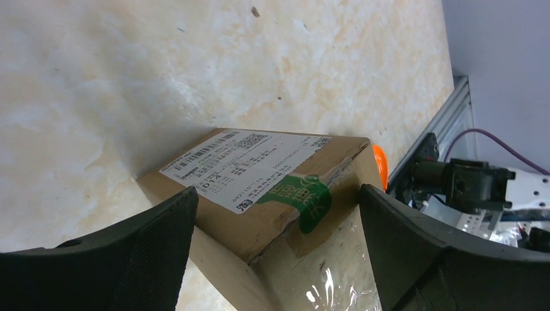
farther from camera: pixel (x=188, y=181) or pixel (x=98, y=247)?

That's pixel (x=188, y=181).

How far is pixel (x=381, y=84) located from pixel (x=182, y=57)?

About 32.9 cm, straight-line.

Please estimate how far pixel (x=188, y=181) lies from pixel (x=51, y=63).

The distance is about 13.3 cm.

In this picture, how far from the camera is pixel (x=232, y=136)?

Looks like 22.7 cm.

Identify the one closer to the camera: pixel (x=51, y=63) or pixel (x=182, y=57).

That's pixel (x=51, y=63).

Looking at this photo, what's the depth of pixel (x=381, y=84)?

The camera is 46.0 cm from pixel (x=381, y=84).

